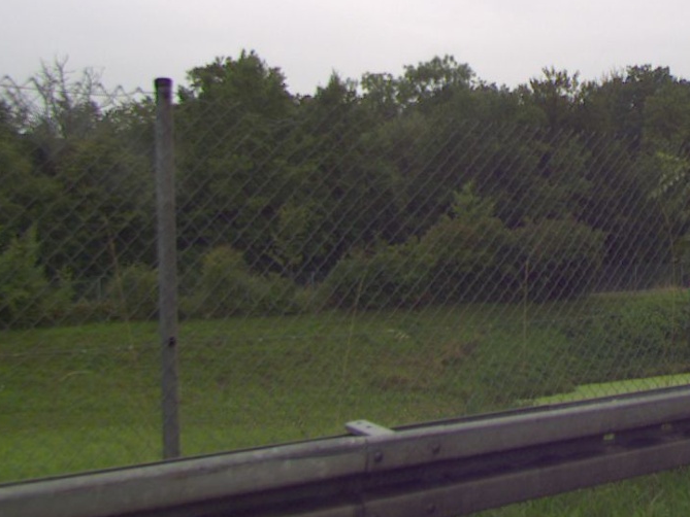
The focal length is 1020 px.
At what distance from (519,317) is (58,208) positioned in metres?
27.3

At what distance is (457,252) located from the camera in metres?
50.1

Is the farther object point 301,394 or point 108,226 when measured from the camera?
point 108,226

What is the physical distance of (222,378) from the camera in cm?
4101

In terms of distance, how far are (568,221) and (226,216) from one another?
29240 millimetres

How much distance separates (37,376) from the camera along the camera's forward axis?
38.5 m

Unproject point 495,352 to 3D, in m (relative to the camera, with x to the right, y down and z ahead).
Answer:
(6.89, 4.14, 46.39)

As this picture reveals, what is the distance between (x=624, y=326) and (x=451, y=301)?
8785 mm

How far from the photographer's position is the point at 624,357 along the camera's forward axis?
48361 millimetres

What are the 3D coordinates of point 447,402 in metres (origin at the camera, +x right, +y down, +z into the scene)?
(4.25, 5.65, 41.90)

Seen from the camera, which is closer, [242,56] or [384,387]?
[384,387]

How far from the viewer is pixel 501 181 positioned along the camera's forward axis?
74193 millimetres

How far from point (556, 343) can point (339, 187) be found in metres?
22.4

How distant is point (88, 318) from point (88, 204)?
1954 centimetres

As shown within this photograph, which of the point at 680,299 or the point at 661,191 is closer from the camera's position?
the point at 680,299

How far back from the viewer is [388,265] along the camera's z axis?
48825 mm

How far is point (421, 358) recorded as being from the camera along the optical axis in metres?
44.8

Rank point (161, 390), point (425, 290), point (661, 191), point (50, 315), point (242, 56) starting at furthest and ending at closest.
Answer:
point (242, 56) → point (425, 290) → point (50, 315) → point (161, 390) → point (661, 191)

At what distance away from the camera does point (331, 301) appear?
4744 centimetres

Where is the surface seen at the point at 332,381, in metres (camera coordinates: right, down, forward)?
(-0.34, 4.76, 42.21)

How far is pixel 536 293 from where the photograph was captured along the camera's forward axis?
51.9 metres

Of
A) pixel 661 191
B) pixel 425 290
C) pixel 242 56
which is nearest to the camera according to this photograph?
pixel 661 191

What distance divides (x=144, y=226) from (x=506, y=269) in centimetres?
2285
